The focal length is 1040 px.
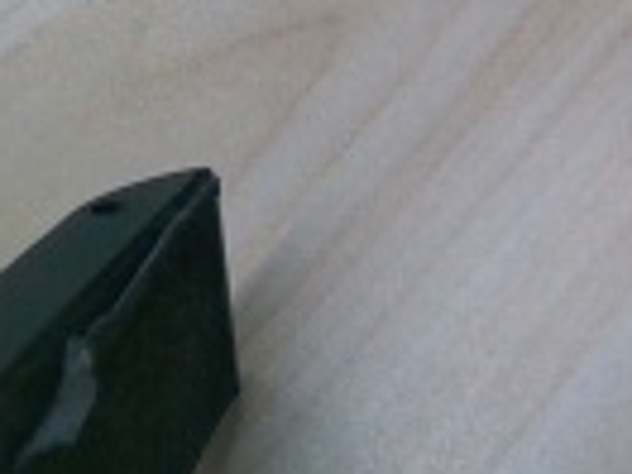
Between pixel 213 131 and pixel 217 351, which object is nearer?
pixel 217 351

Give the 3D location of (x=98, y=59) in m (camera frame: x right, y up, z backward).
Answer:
(-0.025, 0.021, -0.128)

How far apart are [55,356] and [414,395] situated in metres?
0.043

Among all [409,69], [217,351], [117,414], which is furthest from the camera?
[409,69]

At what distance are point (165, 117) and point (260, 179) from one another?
0.014 meters

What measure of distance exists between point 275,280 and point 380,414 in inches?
0.72

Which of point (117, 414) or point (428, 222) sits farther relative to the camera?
point (428, 222)

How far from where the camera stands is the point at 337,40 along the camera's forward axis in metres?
0.123

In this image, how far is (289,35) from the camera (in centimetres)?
12.4

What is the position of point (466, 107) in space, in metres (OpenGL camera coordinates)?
(0.017, 0.015, -0.116)

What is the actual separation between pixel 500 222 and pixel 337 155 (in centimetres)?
2.0

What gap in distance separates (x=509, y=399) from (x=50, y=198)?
0.055 metres

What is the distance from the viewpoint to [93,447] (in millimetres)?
72

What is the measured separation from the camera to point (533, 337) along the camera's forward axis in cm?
10.4

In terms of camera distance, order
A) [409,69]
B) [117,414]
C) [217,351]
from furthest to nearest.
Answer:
[409,69] → [217,351] → [117,414]

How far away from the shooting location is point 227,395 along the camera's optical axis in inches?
4.18

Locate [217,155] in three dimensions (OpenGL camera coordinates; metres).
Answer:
(-0.010, 0.009, -0.119)

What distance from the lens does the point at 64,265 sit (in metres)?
0.077

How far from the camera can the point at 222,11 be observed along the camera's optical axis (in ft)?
0.418

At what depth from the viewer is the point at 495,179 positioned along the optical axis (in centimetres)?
11.2

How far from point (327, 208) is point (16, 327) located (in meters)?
0.049

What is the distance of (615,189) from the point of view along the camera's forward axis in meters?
0.109

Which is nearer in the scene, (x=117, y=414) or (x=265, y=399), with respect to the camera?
(x=117, y=414)
